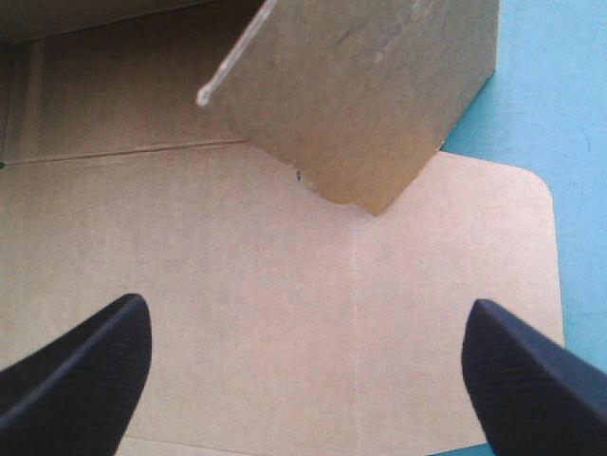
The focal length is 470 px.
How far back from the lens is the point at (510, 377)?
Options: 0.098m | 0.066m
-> 0.098m
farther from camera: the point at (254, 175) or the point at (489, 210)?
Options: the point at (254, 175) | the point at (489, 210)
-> the point at (254, 175)
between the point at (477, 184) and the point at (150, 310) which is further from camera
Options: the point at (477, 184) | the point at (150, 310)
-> the point at (150, 310)
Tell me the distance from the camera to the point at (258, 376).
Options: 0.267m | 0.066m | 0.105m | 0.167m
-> 0.267m
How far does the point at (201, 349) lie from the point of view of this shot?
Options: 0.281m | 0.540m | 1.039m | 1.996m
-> 0.281m
